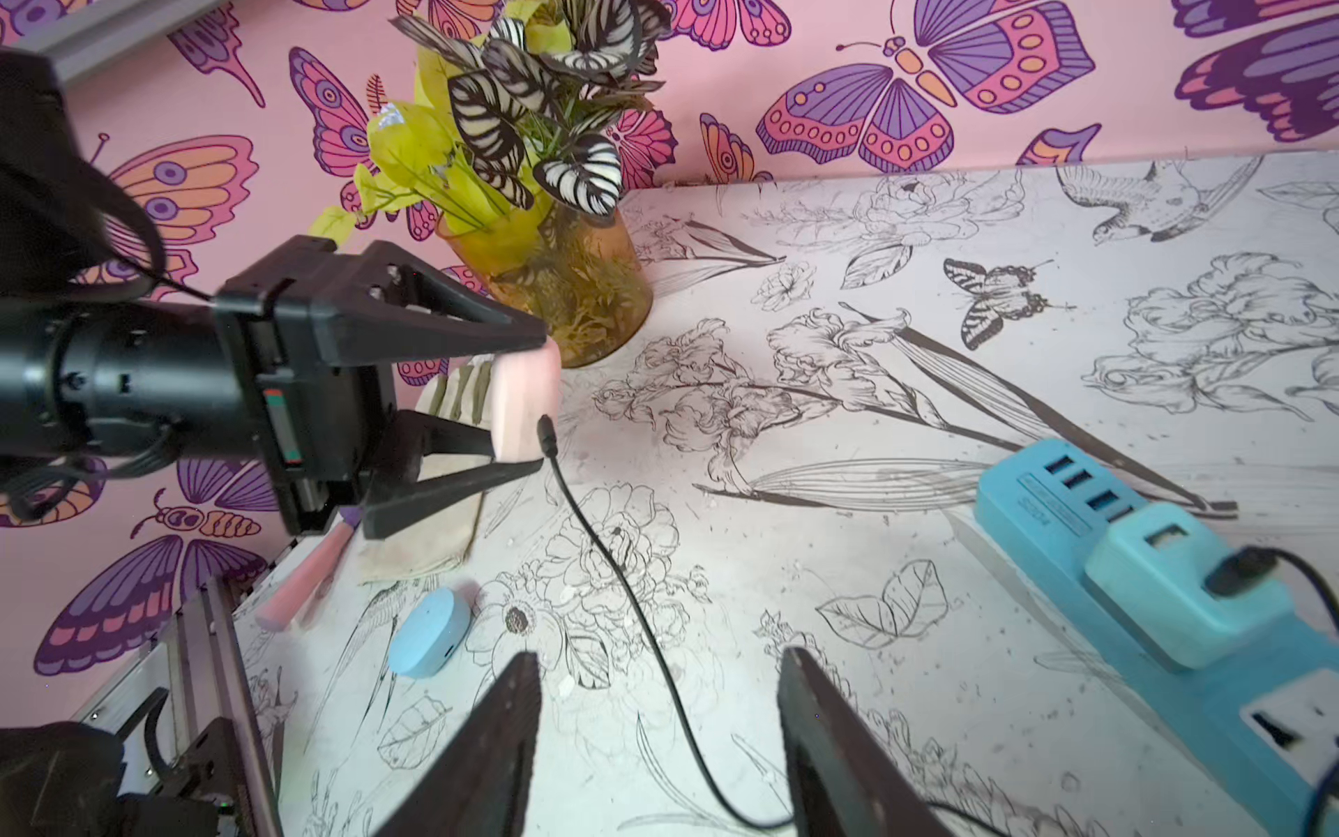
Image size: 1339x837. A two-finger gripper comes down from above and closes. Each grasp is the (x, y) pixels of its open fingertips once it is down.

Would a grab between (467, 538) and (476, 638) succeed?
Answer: No

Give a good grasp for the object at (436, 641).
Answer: [[401, 704], [480, 581]]

